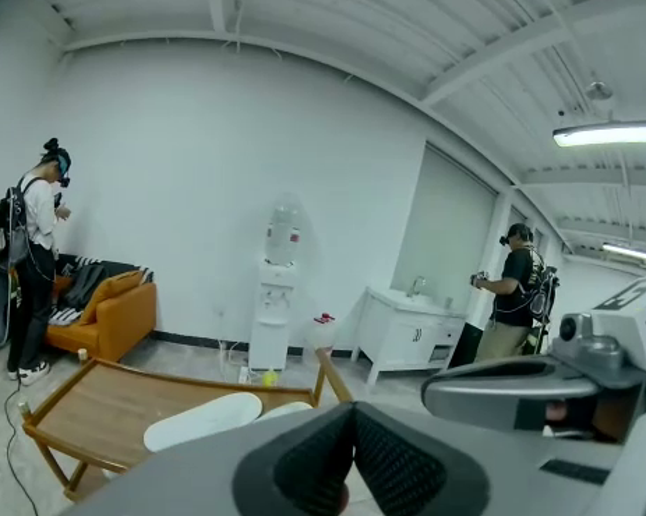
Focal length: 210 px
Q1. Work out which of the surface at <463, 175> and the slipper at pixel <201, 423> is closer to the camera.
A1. the slipper at pixel <201, 423>

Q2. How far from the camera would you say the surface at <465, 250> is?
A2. ~2.38 m

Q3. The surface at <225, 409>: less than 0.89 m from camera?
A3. yep

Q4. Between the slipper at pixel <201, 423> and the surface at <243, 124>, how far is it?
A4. ~1.97 m

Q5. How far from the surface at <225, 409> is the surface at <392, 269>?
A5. ~1.90 m

